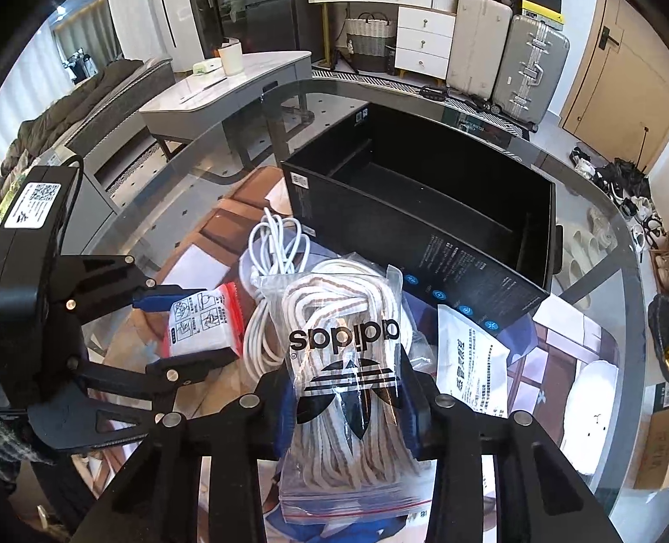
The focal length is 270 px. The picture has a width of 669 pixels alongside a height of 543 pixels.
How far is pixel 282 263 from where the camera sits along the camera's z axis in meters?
0.181

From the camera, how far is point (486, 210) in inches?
8.61

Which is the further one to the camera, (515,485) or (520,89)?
(520,89)

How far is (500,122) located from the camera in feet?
3.740

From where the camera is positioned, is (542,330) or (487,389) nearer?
(487,389)

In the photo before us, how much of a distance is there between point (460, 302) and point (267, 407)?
136 mm

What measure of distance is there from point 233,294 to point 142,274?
0.235ft

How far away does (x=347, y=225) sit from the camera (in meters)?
0.175

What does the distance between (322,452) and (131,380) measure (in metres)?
0.105

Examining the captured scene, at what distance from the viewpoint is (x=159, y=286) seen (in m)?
0.158

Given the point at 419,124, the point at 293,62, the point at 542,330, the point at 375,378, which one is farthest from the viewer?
the point at 293,62

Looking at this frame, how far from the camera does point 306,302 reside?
115mm

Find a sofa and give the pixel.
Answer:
[86,112]

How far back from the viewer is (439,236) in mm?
132

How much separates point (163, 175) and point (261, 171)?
0.172 metres

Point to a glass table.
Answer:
(584, 228)

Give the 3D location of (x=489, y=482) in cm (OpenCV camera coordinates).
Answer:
(10.1, 13.8, 11.0)

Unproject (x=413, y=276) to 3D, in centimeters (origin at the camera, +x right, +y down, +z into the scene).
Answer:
(5.3, 0.3, 17.3)

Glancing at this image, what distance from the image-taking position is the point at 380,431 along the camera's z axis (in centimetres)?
8.8
